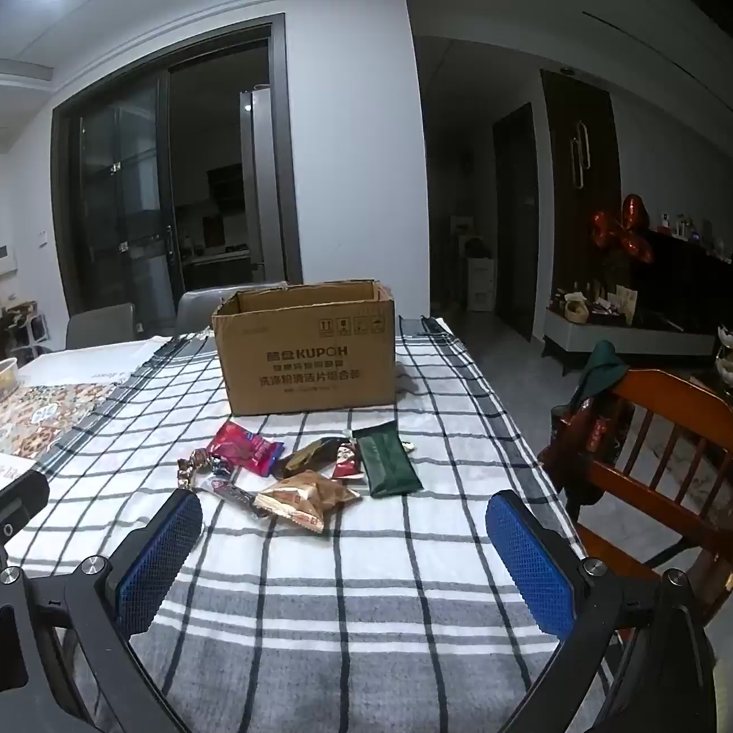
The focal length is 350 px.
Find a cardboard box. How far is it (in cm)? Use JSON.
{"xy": [296, 347], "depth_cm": 43.5}
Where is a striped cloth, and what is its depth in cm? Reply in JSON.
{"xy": [393, 619], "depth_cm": 20.9}
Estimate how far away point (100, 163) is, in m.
1.345
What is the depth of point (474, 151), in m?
2.913
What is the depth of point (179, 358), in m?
0.738
